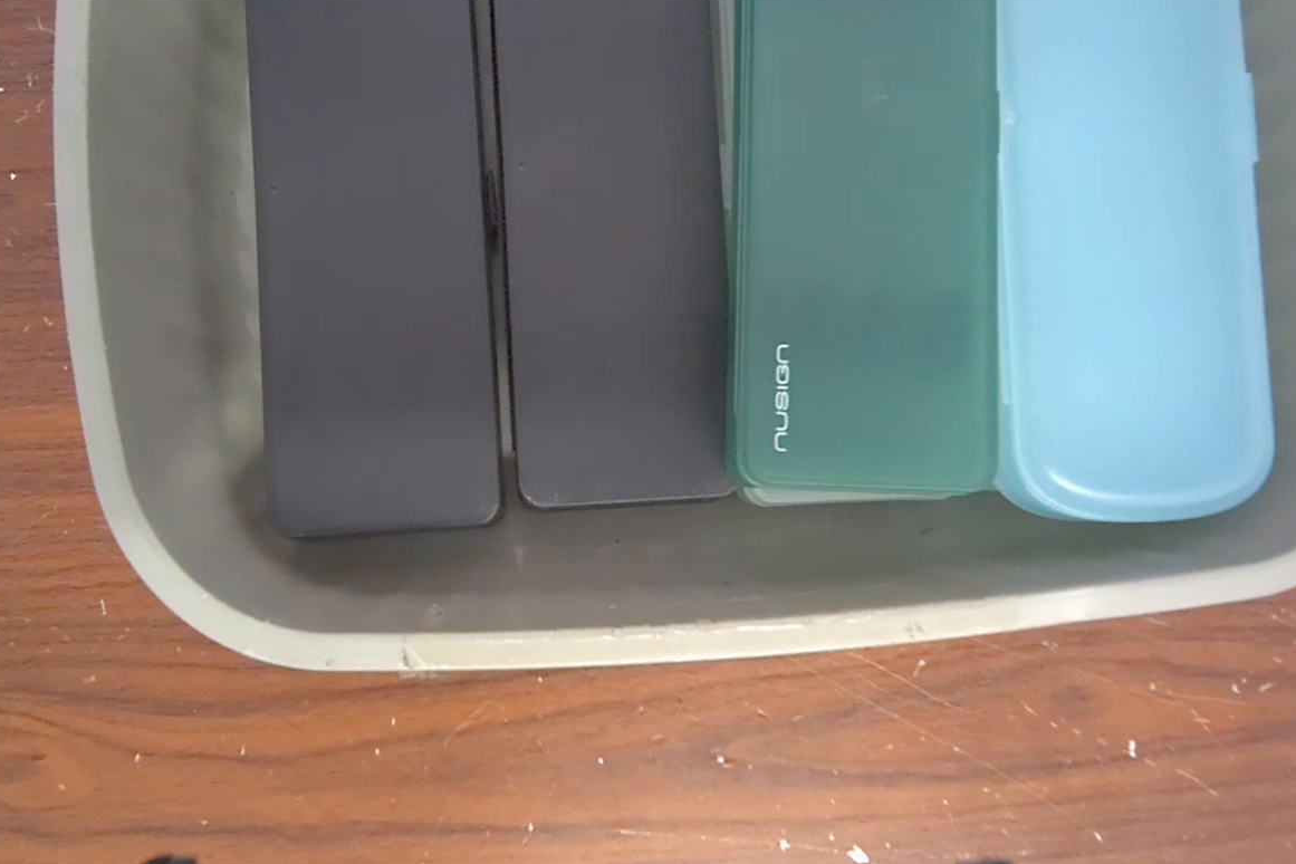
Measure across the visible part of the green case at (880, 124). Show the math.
Actual size ≈ 7.6 cm
Edges: (733, 124), (996, 124)
Apparent size = 996 - 733 = 263 px
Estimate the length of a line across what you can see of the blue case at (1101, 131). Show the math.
Actual size ≈ 7.9 cm
Edges: (1001, 132), (1258, 131)
Apparent size = √((1258 - 1001)² + (132 - 131)²) = 257 px
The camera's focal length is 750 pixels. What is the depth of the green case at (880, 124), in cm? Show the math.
Distance from the camera = focal length × actual size / apparent size = 750 × 7.6 / 263 = 21.7 cm
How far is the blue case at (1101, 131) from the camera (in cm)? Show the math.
Distance from the camera = focal length × actual size / apparent size = 750 × 7.9 / 257 = 23.1 cm
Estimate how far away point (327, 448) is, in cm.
22.0
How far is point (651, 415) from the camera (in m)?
0.23
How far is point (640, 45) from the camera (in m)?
0.23
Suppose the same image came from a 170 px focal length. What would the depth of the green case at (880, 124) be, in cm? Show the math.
Distance from the camera = focal length × actual size / apparent size = 170 × 7.6 / 263 = 4.9 cm
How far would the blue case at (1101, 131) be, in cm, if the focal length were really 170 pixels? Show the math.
Distance from the camera = focal length × actual size / apparent size = 170 × 7.9 / 257 = 5.2 cm
